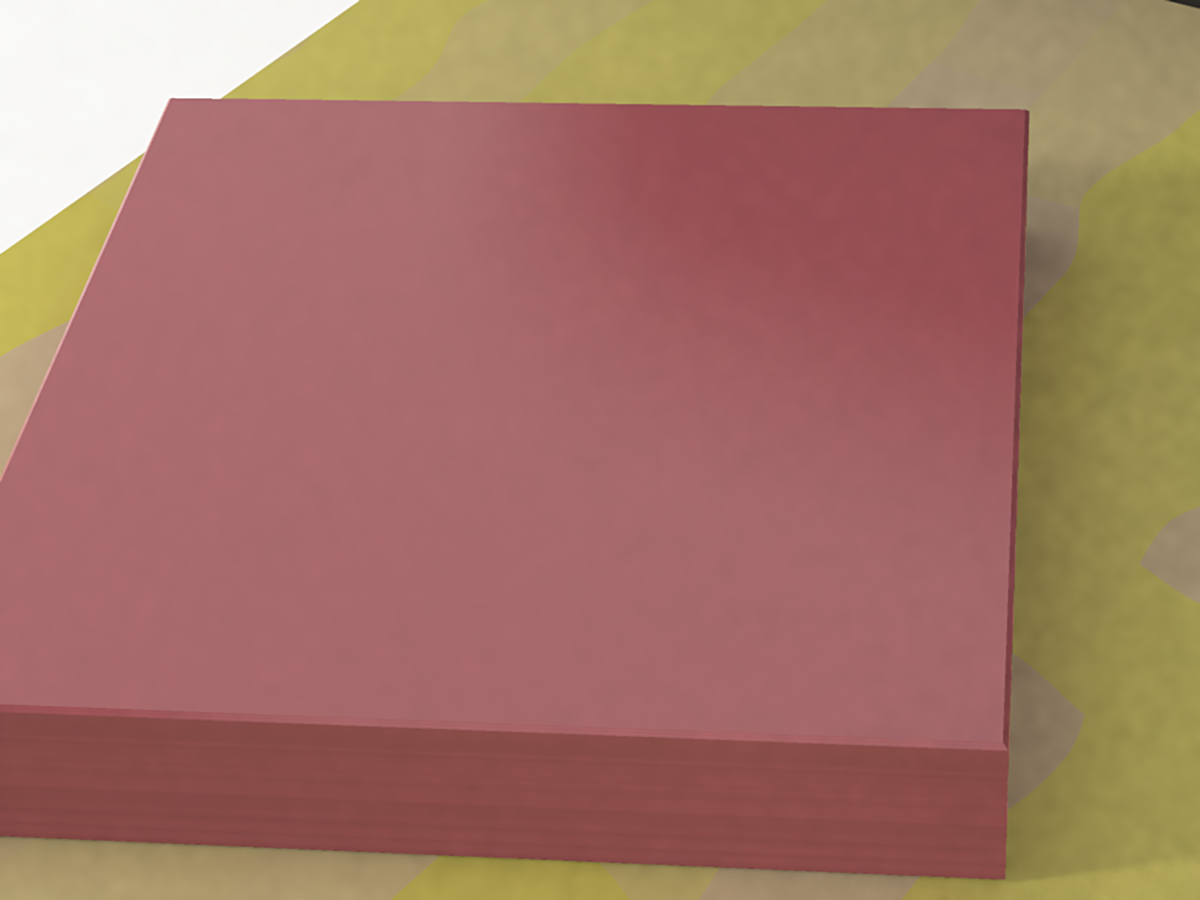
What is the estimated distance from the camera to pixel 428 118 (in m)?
0.60

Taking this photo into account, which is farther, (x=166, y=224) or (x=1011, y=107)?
(x=1011, y=107)

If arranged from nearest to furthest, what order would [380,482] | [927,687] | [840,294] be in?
[927,687]
[380,482]
[840,294]

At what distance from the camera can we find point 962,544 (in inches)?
19.47

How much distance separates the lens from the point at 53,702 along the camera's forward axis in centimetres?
47.6

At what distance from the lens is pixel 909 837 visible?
470 mm

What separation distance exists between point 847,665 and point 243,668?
87 millimetres

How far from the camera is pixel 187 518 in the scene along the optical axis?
1.674ft

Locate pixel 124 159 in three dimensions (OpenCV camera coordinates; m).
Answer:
(-0.344, -0.210, 2.399)

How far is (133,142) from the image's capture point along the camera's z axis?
241.8 centimetres

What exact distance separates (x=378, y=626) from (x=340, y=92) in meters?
0.21

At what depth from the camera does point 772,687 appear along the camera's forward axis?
0.47 meters

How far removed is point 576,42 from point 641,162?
96 mm

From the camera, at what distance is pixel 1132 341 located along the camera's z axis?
22.86 inches

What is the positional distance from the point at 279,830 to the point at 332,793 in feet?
0.04

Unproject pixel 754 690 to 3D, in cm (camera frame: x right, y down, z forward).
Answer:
(2.2, 3.4, 47.0)

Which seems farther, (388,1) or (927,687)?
(388,1)
